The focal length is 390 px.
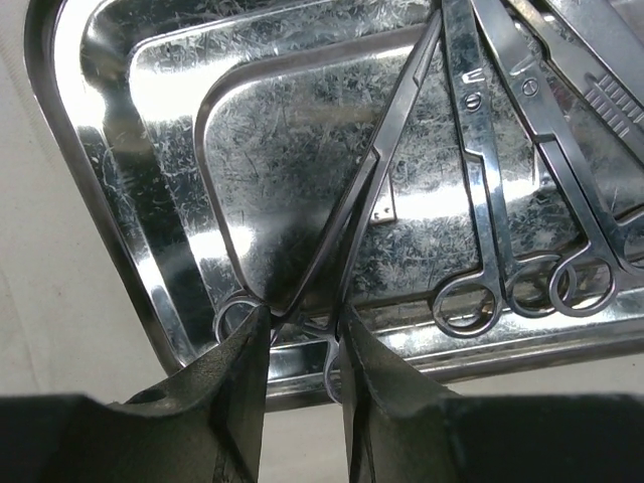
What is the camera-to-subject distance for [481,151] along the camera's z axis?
0.128 meters

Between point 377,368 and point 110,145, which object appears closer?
point 377,368

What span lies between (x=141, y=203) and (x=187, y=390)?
8.5cm

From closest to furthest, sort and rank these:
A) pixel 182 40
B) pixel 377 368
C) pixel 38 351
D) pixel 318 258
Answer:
pixel 377 368
pixel 182 40
pixel 318 258
pixel 38 351

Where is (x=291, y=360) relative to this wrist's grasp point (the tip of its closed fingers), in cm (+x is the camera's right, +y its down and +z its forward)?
(-0.7, 2.4, 1.5)

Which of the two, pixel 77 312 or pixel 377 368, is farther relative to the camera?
pixel 77 312

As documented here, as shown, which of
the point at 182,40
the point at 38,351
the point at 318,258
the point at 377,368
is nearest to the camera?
the point at 377,368

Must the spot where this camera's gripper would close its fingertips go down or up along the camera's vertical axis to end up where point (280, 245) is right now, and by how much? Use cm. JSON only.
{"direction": "up", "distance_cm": 2.4}

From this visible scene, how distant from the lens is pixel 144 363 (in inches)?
6.49

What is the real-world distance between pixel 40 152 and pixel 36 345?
8.3 cm

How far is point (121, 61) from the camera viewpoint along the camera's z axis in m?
0.119

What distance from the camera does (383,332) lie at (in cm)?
15.7

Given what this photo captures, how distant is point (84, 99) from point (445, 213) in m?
0.124

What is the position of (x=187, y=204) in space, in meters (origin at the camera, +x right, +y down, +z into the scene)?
(-0.049, -0.014, 0.137)

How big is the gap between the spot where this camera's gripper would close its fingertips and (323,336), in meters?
0.016

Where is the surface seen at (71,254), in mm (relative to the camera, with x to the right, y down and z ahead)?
(-96, 3, 145)

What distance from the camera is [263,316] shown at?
0.127 m

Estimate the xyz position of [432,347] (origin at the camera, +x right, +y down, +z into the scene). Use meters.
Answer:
(0.043, 0.042, 0.161)

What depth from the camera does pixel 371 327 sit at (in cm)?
15.6

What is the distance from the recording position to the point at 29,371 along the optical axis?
0.166 m

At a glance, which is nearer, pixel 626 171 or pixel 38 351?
pixel 626 171

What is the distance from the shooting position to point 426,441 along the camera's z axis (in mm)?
38

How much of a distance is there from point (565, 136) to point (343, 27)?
7.8 cm

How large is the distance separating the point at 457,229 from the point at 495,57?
0.056m

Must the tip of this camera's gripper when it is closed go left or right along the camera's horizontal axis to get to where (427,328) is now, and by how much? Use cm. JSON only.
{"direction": "right", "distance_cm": 4.8}

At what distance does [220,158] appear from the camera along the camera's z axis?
0.131m
